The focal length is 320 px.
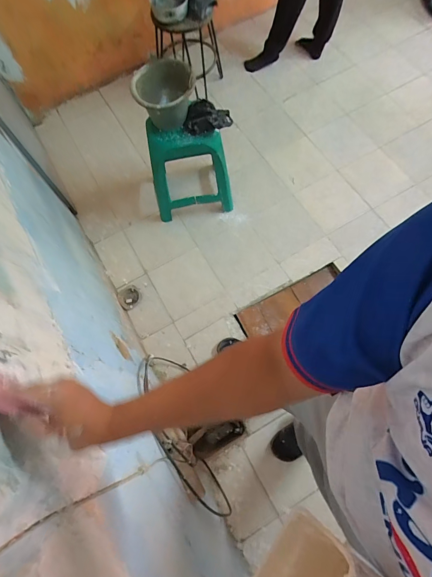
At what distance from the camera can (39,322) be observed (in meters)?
0.637

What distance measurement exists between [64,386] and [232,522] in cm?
120.9

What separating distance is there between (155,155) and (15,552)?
1.537 meters

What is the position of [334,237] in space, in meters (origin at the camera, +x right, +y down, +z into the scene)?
(0.639, -0.273, 1.712)

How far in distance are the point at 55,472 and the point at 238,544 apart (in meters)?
1.145

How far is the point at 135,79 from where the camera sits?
4.499ft

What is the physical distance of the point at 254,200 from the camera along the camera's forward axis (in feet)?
6.088

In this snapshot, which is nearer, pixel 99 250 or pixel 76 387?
pixel 76 387

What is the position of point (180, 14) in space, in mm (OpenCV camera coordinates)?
(-189, -1444, 1675)

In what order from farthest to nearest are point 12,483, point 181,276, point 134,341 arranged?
point 181,276, point 134,341, point 12,483

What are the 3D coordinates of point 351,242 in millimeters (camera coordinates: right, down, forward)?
(722, -249, 1700)

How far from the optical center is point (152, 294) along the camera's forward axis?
163.6 cm

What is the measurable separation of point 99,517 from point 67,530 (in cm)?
9.3

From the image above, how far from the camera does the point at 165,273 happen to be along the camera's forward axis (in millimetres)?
1676

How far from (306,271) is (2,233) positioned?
1.337 metres

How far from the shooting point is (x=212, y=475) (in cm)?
129.8

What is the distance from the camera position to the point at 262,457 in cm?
131.0

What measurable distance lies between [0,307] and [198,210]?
1.348 m

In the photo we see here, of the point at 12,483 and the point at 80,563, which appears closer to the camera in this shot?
the point at 12,483

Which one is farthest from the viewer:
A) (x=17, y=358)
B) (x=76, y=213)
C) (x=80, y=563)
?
(x=76, y=213)

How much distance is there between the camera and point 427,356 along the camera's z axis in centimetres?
20.8

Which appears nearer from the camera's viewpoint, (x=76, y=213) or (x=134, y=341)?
(x=134, y=341)

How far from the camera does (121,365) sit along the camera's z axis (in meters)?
1.027
